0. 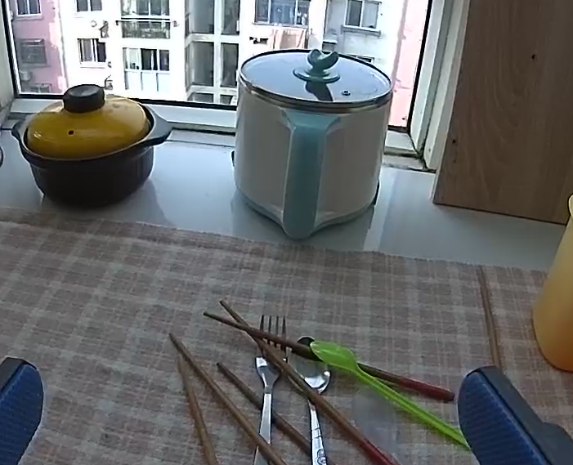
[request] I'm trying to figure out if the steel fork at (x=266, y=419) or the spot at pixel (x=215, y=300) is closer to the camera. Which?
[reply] steel fork at (x=266, y=419)
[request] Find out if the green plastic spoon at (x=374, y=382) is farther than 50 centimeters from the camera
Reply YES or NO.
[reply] NO
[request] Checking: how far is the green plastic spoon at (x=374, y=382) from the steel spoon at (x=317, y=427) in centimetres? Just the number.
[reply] 6.1
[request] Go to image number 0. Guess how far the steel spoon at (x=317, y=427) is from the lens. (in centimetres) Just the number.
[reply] 35.2
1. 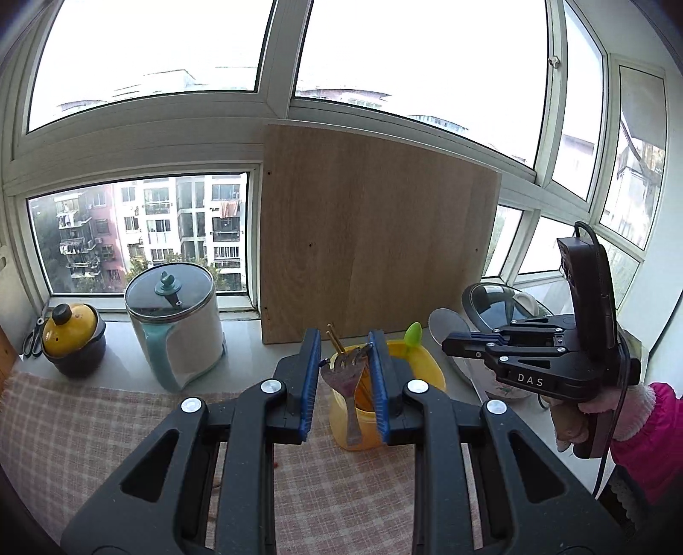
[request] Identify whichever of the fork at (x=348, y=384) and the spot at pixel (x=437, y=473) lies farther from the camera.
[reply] fork at (x=348, y=384)
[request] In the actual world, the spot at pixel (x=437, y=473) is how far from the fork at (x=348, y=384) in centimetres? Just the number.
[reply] 7.5
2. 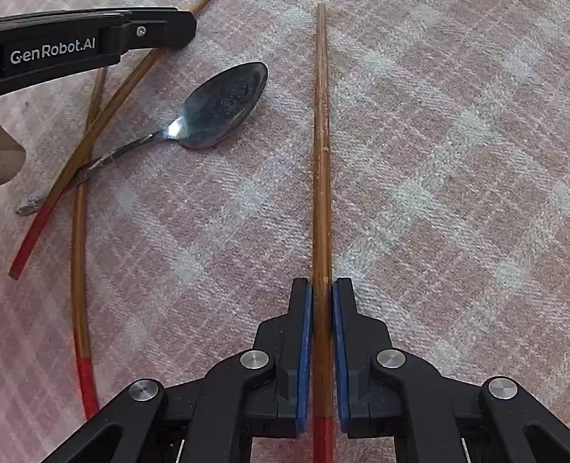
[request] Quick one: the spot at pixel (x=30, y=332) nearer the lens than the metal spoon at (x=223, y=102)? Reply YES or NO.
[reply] NO
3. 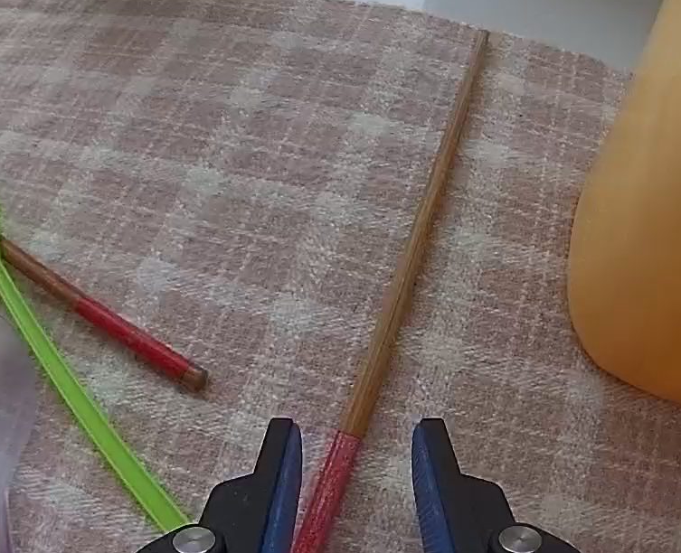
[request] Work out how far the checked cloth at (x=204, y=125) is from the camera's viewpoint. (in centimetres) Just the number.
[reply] 20.0
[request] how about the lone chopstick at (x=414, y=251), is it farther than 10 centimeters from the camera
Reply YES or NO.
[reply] YES
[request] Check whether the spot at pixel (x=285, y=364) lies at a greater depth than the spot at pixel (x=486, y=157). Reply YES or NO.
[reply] NO
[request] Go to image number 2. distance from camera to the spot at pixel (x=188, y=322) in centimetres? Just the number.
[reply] 14.1
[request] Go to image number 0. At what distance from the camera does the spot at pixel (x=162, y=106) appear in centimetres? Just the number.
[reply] 72.0
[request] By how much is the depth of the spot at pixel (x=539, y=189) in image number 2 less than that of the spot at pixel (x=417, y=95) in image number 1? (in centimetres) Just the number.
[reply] 38.3
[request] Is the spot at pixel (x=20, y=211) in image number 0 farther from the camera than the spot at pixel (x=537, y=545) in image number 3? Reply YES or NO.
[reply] YES
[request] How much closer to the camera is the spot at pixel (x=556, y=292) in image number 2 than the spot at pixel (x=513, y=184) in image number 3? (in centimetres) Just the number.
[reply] 8.1
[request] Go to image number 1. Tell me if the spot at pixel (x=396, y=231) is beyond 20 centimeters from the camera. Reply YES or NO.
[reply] YES
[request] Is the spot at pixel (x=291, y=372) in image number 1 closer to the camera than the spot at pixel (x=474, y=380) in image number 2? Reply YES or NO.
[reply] YES
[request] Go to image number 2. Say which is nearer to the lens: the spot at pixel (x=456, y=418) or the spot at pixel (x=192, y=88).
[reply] spot at pixel (x=456, y=418)
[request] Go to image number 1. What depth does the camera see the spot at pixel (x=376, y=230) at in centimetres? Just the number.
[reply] 48.8
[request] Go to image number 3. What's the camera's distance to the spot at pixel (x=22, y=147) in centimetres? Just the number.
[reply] 20.0
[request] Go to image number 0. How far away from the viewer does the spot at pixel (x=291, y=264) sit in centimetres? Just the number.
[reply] 50.4
